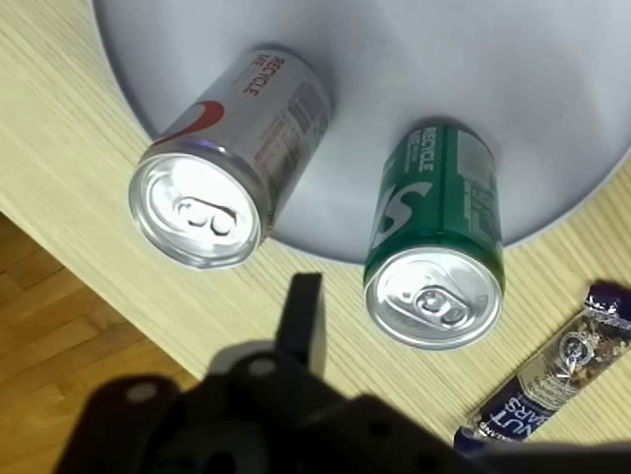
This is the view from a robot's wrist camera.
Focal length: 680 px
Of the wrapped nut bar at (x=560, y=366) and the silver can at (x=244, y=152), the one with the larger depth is the wrapped nut bar.
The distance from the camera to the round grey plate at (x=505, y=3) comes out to 29.1 cm.
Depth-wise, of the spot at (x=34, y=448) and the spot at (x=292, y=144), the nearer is the spot at (x=292, y=144).
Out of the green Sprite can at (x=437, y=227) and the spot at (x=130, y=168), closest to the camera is the green Sprite can at (x=437, y=227).
